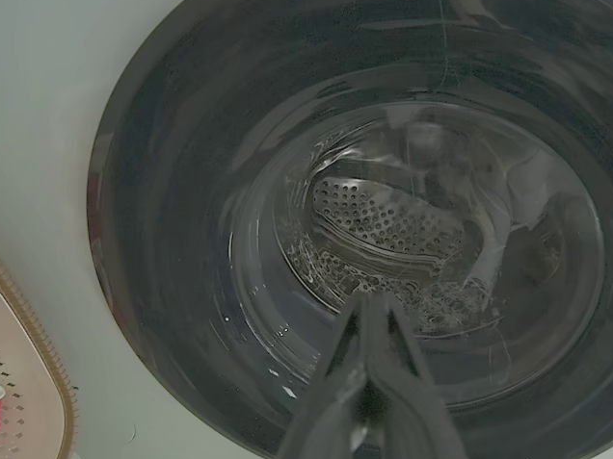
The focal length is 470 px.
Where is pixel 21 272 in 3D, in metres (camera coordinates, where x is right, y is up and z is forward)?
(-0.258, -0.041, 0.457)

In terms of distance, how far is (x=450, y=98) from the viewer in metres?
0.312

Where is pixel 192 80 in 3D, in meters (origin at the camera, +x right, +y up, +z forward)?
(-0.073, 0.097, 0.333)

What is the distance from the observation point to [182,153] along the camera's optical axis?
0.360 metres

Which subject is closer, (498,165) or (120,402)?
(498,165)

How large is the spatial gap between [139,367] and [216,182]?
0.234m

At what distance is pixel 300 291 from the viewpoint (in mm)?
449

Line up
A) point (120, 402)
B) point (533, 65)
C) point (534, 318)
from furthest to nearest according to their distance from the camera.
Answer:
point (120, 402), point (534, 318), point (533, 65)

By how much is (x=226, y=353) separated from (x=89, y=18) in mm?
279

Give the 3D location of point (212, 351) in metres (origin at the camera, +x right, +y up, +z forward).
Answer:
(-0.085, -0.112, 0.434)

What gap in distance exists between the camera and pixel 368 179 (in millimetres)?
390

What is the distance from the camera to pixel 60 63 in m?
0.359

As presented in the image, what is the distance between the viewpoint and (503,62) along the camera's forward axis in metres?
0.284

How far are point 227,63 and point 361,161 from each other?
4.71 inches

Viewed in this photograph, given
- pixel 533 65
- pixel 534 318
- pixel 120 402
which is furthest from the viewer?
pixel 120 402

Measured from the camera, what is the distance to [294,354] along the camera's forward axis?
463 millimetres

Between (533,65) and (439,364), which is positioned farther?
(439,364)

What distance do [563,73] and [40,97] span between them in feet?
1.169

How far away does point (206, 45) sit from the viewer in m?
0.321

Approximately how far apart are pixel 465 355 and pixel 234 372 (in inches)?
8.75

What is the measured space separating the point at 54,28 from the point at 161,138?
9.8 centimetres

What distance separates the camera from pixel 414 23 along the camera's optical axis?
29.0cm

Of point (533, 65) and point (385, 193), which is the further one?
point (385, 193)
